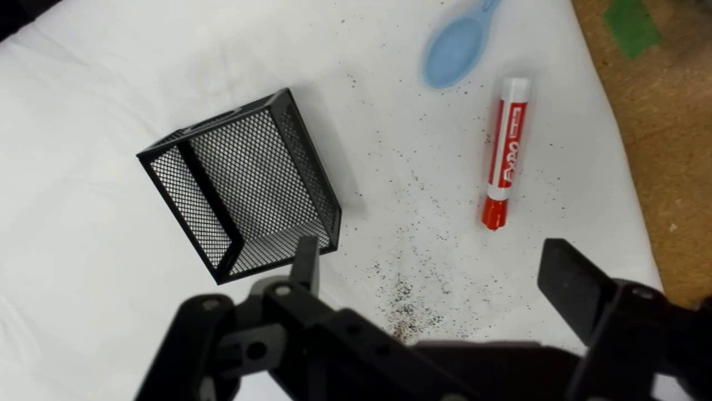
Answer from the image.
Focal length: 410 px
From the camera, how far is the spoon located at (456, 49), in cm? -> 28.0cm.
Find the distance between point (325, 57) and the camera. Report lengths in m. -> 0.290m.
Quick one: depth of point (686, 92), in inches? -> 11.3in.
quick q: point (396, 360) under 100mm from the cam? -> Yep.
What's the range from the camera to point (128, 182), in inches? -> 13.5in.
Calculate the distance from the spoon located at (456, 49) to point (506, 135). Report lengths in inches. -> 2.8in.
